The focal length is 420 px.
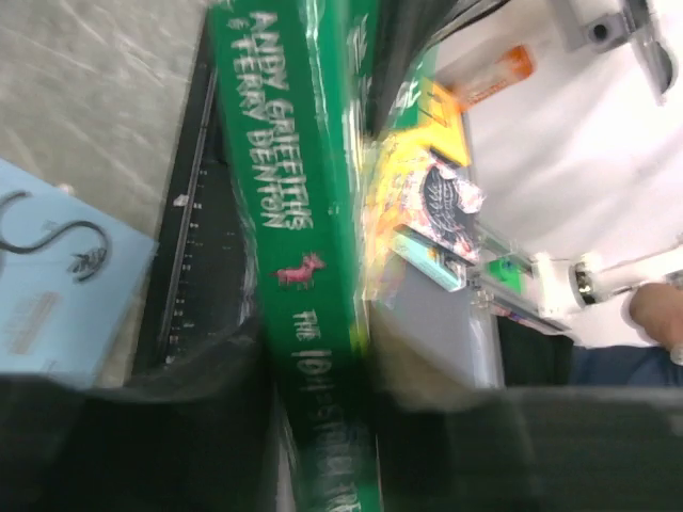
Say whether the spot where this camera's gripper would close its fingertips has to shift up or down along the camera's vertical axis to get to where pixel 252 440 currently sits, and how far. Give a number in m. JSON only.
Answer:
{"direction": "down", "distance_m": 0.028}

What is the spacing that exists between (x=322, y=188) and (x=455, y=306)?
632mm

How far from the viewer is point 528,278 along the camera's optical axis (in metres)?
0.91

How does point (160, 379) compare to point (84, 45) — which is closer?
point (160, 379)

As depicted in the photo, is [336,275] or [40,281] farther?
[40,281]

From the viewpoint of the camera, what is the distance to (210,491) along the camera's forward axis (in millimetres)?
74

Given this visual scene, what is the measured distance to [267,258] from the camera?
3.85 inches

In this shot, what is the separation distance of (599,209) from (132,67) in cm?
140.0

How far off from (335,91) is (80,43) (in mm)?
379

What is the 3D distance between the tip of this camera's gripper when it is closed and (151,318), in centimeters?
24.0

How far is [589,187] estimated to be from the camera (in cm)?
123.5

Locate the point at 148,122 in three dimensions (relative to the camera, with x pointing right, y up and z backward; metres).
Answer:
(-0.176, 0.126, -0.381)

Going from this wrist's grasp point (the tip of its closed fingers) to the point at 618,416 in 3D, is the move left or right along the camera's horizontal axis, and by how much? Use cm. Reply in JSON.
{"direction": "right", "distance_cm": 2.8}

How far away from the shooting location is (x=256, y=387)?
0.10m

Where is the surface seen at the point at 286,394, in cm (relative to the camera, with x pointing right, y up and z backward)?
(-1.4, -3.6, -11.0)

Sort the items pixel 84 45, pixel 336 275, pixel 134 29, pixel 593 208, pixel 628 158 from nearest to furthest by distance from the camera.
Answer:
1. pixel 336 275
2. pixel 84 45
3. pixel 134 29
4. pixel 628 158
5. pixel 593 208

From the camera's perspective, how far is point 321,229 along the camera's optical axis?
9.5 cm

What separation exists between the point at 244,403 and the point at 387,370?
0.03 meters

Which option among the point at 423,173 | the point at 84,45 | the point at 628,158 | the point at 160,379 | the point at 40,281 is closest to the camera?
the point at 160,379

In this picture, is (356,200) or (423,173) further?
(423,173)

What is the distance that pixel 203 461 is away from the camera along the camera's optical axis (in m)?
0.07

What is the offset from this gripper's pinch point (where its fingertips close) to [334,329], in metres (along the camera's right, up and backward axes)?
(0.005, 0.000, 0.046)

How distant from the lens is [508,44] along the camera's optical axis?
794 mm

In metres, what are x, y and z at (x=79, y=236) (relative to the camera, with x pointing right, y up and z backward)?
(-0.192, 0.017, -0.305)

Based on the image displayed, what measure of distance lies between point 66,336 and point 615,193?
4.698 ft

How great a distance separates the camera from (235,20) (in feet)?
0.26

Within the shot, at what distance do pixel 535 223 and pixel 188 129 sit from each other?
1.32m
